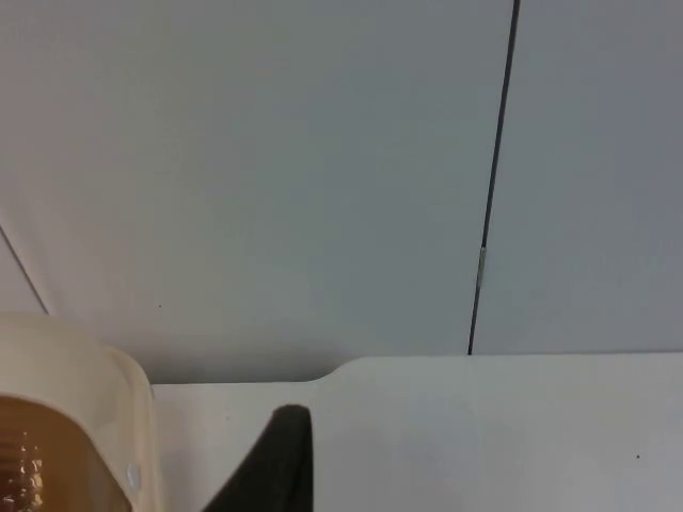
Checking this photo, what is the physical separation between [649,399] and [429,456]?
0.211m

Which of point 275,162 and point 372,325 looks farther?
point 372,325

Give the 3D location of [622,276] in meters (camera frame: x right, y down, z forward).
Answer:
(0.243, 0.002, 0.565)

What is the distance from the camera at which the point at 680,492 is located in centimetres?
53.2

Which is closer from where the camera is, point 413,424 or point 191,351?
point 413,424

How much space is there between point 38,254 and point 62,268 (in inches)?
0.88

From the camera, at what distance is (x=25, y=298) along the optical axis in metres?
0.603

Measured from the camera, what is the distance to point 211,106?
1.496ft

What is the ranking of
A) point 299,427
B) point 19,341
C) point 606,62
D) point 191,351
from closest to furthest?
point 299,427 < point 19,341 < point 606,62 < point 191,351

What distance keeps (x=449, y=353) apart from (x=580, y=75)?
1.003 ft

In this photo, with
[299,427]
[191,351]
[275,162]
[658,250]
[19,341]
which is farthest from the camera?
[191,351]

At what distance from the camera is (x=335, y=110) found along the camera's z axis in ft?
1.491

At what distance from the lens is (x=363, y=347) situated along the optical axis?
2.114 ft

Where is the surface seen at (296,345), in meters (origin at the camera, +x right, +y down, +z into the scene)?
(-0.044, 0.070, 0.644)

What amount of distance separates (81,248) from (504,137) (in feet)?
1.177

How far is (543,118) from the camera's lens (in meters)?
0.453

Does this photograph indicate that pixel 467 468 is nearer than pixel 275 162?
No

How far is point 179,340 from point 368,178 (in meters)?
0.271

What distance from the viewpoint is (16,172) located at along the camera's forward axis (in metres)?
0.504

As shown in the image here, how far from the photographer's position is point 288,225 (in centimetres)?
53.4

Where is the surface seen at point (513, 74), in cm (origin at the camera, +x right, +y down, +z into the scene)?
(11.4, -13.2, 43.0)

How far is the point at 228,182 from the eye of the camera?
505mm

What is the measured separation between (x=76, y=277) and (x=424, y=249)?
12.19 inches
